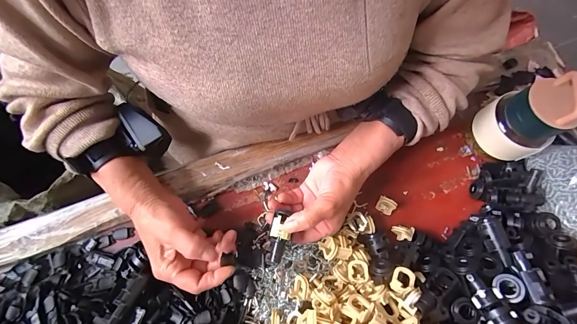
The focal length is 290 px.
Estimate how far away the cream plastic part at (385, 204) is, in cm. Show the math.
Edge pixels: (378, 199), (396, 208)
True size: about 2.6 cm
Size in the image = sqrt((396 - 378)^2 + (208 - 199)^2) = 20 px
Distance from the camera = focal length * true size / size in the image = 290 * 2.6 / 20 = 37.7 cm
